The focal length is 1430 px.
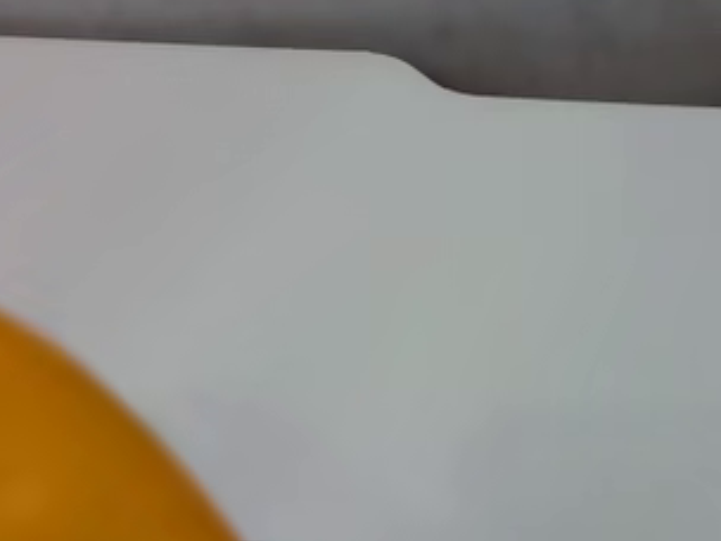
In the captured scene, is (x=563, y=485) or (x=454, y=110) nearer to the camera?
(x=563, y=485)

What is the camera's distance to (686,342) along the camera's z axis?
0.424 metres

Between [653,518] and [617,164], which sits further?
[617,164]

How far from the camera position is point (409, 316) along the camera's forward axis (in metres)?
0.472

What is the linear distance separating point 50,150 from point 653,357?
1.043ft

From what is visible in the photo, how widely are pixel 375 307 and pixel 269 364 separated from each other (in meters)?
0.041

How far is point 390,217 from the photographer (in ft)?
1.705

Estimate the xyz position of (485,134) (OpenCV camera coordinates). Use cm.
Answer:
(4.7, -5.1, 54.2)

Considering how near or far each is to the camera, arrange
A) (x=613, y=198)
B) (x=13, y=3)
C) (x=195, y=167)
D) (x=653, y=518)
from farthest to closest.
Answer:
(x=13, y=3)
(x=195, y=167)
(x=613, y=198)
(x=653, y=518)

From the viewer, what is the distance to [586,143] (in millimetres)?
518

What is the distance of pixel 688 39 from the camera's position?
1.735ft

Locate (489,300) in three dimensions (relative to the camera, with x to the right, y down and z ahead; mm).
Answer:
(42, 10, 466)

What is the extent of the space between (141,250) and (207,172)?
49 millimetres

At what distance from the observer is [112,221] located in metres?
0.575

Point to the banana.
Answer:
(39,539)

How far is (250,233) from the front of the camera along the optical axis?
539 mm

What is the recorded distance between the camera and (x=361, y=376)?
1.498 feet

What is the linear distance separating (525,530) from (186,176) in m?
0.255
